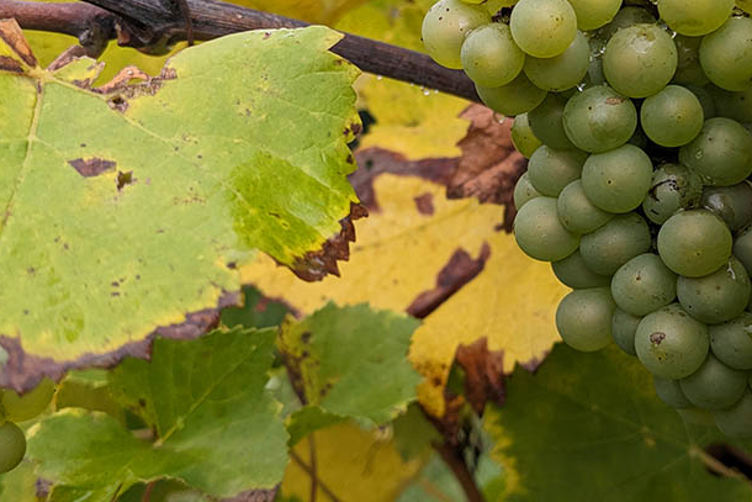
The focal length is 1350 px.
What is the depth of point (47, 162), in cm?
25.6
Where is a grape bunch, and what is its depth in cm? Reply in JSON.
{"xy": [650, 147], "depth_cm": 26.9}
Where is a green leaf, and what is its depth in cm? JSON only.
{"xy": [180, 419], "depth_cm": 34.0}
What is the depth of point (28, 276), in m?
0.242
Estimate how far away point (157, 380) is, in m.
0.340
